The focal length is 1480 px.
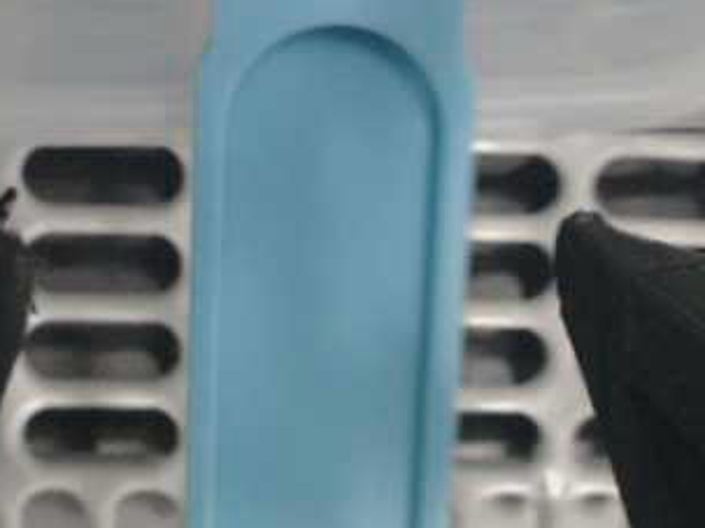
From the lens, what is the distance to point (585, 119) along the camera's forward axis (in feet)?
0.694

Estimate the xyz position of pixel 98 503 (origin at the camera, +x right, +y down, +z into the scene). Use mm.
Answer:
(-38, 36, 223)

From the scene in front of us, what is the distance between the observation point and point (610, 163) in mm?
215

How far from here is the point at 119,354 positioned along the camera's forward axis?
8.49 inches

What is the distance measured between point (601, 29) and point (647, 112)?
0.047 feet

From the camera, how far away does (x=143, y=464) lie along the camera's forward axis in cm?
22.2

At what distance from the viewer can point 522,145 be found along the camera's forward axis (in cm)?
21.2

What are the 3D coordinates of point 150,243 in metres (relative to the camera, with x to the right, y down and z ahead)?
(-0.029, -0.003, 0.212)

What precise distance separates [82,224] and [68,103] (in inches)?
0.68

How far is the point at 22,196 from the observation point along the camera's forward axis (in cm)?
20.6

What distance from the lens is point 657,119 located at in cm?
21.3

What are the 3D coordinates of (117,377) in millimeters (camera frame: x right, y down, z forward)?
(-34, 17, 216)

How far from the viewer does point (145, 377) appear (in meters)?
0.217

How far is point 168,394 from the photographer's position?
0.712 ft
